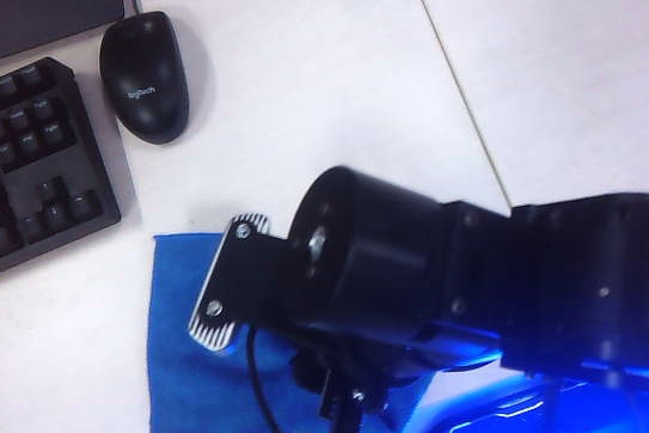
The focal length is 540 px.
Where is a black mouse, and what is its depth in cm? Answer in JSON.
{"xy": [141, 66], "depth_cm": 41.0}
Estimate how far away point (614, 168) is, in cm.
39.9
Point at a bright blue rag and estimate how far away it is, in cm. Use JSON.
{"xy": [200, 389], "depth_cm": 38.6}
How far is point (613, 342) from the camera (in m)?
0.161
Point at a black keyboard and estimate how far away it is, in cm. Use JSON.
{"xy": [30, 181], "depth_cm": 40.3}
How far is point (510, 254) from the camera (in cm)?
19.8
